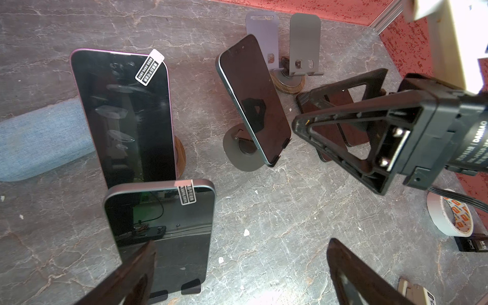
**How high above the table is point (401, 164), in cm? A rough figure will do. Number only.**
19

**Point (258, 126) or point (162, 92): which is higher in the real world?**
point (162, 92)

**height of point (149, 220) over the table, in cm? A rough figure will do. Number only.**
12

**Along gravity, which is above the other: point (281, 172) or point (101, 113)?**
point (101, 113)

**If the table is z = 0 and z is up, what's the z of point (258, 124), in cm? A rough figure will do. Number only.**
9

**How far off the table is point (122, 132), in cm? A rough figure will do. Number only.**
9

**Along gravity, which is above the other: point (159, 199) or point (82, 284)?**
point (159, 199)

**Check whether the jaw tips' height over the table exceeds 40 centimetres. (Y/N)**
N

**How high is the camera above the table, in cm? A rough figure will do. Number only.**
27

